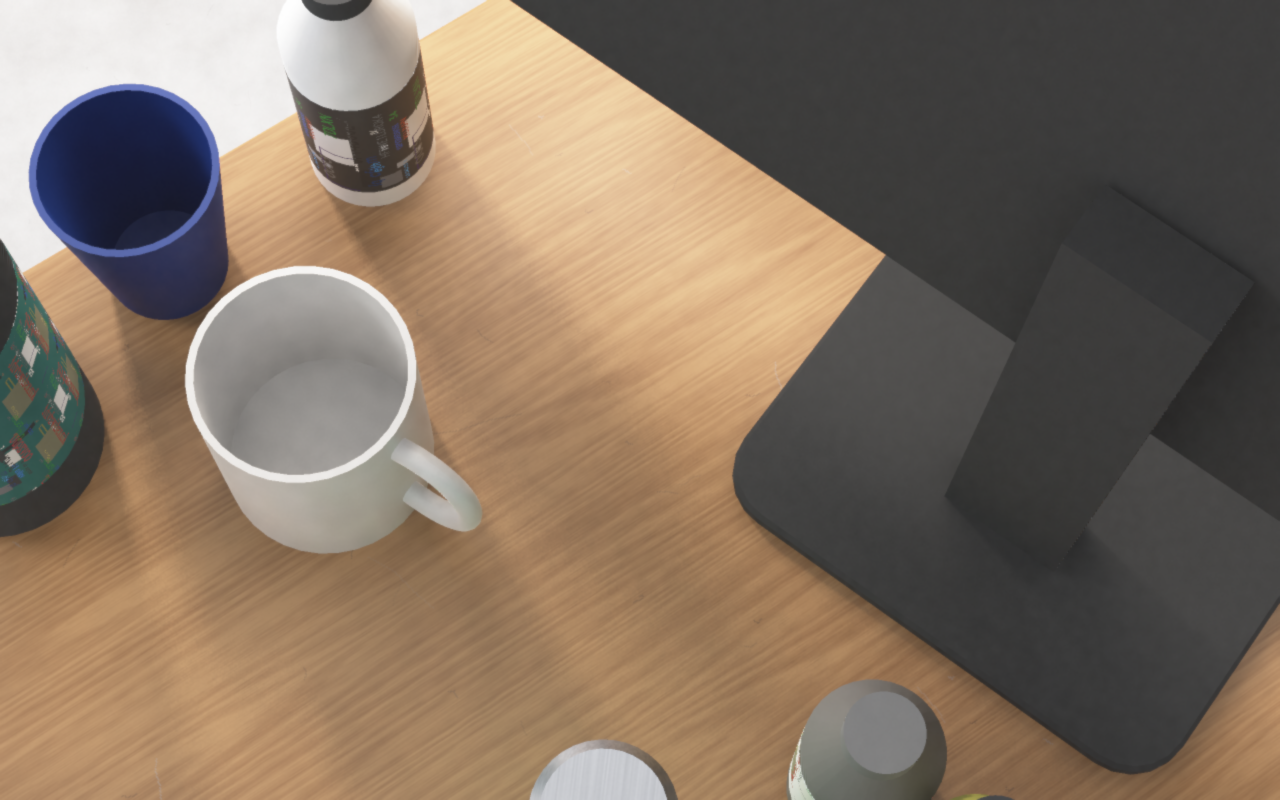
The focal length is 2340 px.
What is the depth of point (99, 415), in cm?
98.9
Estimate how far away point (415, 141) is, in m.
0.997
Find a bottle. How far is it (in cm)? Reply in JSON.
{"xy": [869, 746], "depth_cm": 83.9}
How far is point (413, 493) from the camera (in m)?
0.959
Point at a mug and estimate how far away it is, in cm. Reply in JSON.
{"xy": [317, 410], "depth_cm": 99.6}
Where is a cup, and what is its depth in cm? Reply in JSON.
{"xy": [136, 196], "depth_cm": 101.0}
